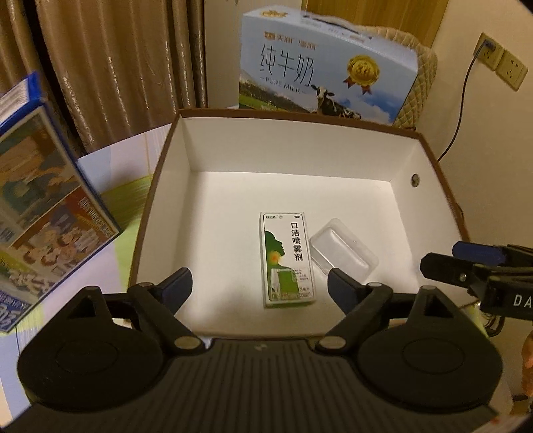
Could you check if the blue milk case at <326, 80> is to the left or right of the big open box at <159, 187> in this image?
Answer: right
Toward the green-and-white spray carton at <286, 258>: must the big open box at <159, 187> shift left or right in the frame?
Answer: right
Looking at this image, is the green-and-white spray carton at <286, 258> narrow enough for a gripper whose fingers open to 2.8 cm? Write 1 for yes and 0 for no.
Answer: 0
